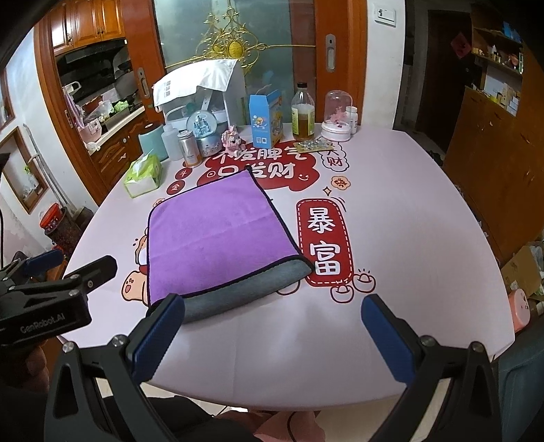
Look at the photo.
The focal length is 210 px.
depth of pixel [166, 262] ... 37 centimetres.
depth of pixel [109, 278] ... 13 centimetres.
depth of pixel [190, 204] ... 48 centimetres.
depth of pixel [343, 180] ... 51 centimetres.
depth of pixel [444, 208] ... 43 centimetres.
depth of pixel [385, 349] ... 8 centimetres.
